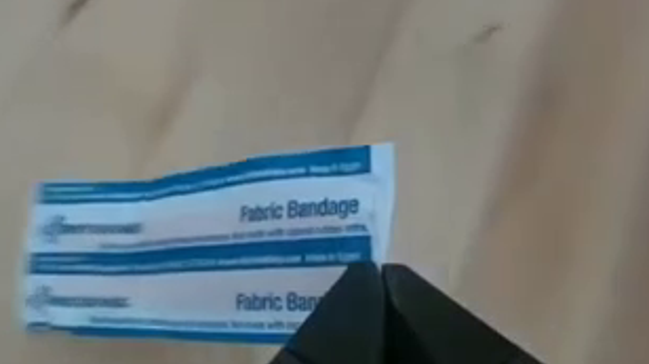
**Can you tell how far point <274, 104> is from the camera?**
Point <274, 104> sits about 178 mm away.

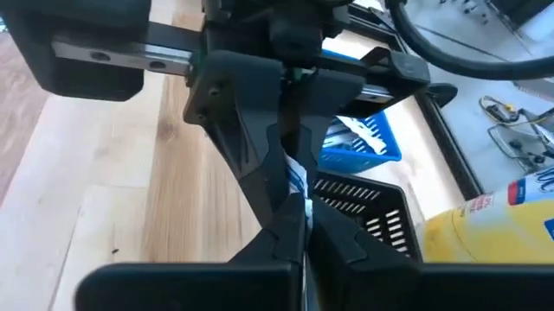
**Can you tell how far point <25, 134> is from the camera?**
Point <25, 134> sits about 214 mm away.

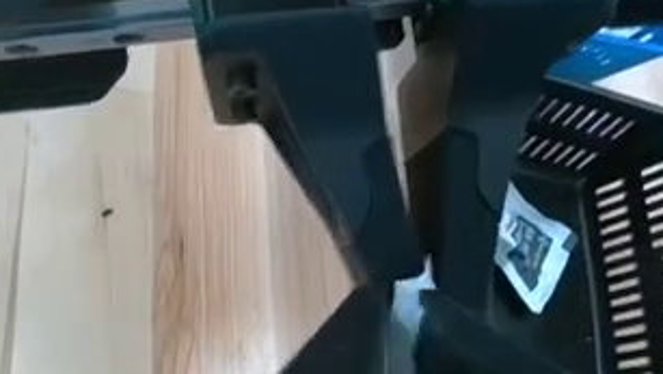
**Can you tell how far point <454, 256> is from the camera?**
Point <454, 256> sits about 129 mm away.

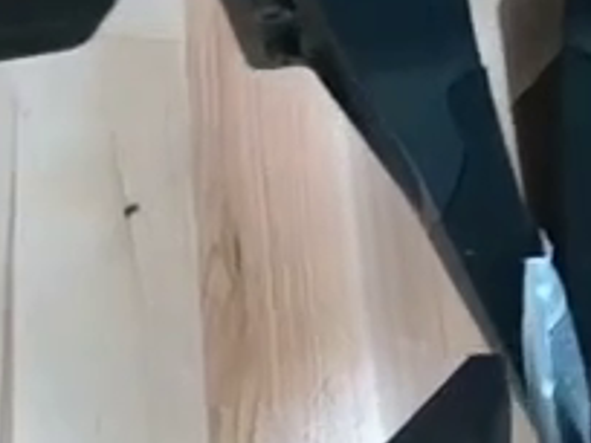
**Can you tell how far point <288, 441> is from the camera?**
Point <288, 441> sits about 238 mm away.

